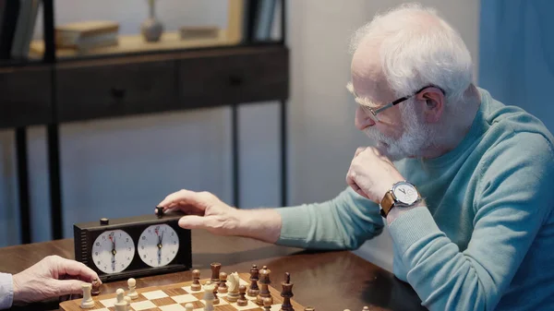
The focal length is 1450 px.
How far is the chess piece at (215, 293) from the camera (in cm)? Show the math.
Endpoints: (215, 283), (216, 304)
Real size ≈ 3.2 cm
Apparent size = √((216 - 215)² + (304 - 283)²) = 21 px
Depth = focal length × real size / apparent size = 1450 × 3.2 / 21 = 221.0 cm
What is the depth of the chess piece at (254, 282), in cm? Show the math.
Endpoints: (255, 264), (252, 296)
Real size ≈ 4.9 cm
Apparent size = √((255 - 252)² + (296 - 264)²) = 32 px
Depth = focal length × real size / apparent size = 1450 × 4.9 / 32 = 222.0 cm
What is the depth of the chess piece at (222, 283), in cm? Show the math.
Endpoints: (224, 272), (221, 293)
Real size ≈ 3.4 cm
Apparent size = √((224 - 221)² + (293 - 272)²) = 21 px
Depth = focal length × real size / apparent size = 1450 × 3.4 / 21 = 234.8 cm
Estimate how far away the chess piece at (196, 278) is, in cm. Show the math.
Endpoints: (196, 269), (195, 291)
Real size ≈ 3.4 cm
Apparent size = √((196 - 195)² + (291 - 269)²) = 22 px
Depth = focal length × real size / apparent size = 1450 × 3.4 / 22 = 224.1 cm
